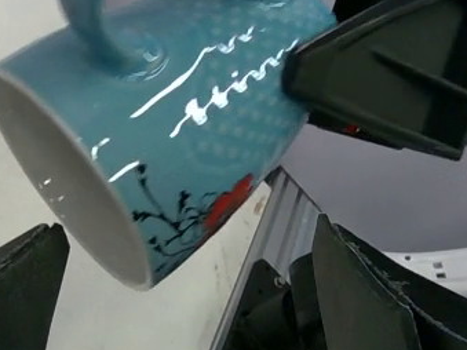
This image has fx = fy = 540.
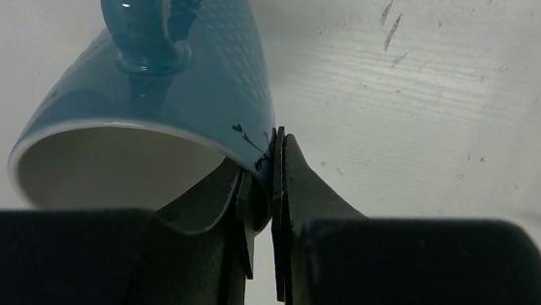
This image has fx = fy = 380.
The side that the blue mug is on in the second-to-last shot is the left.
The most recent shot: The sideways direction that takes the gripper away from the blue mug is right.
